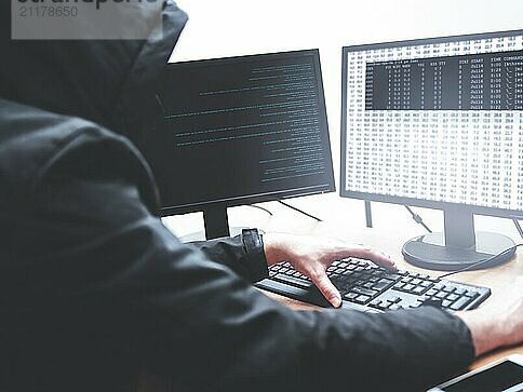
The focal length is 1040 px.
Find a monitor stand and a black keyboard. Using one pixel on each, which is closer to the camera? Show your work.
Monitor stand: at (458, 245), depth ≈ 204.5 cm
Black keyboard: at (375, 288), depth ≈ 180.8 cm
Depths: 180.8 < 204.5
Closer to the camera: black keyboard
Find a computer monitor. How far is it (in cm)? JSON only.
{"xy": [466, 131], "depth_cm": 195.5}
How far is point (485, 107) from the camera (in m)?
1.918
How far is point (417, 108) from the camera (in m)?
2.002
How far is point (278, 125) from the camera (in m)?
2.094
